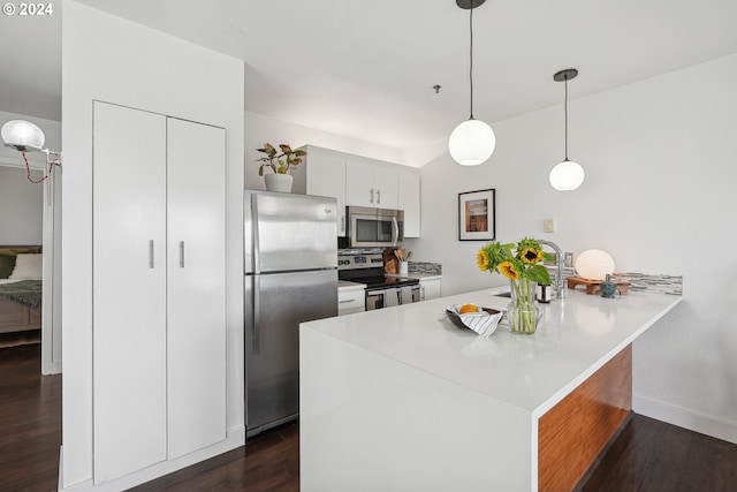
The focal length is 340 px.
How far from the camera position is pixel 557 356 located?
1.10 metres

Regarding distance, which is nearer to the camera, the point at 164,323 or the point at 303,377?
the point at 303,377

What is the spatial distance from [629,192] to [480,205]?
1.23 m

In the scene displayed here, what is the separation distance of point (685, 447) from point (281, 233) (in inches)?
115

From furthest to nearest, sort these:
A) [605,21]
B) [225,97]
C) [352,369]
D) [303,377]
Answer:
[225,97], [605,21], [303,377], [352,369]

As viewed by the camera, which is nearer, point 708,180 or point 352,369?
point 352,369

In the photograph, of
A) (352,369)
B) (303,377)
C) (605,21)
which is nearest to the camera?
(352,369)

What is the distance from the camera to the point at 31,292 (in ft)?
14.0

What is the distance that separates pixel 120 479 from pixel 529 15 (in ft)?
10.5

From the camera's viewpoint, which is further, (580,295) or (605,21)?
(580,295)

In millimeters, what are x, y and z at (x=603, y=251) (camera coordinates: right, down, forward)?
(1798, 44, 2611)

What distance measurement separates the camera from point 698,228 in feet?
7.47

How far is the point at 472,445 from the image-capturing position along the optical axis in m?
0.85

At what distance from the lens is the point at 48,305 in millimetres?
3402

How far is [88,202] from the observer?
1.70m

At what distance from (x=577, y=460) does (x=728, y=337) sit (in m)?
1.54

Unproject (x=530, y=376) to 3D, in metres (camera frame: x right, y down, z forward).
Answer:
(0.44, 0.35, 0.93)

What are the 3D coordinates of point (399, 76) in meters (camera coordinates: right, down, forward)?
(0.22, -1.22, 2.46)

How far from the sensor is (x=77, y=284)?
1.67 metres

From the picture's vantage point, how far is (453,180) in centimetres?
376

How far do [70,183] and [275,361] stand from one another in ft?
5.01

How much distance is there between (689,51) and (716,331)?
70.5 inches

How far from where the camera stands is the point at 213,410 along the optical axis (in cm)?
207
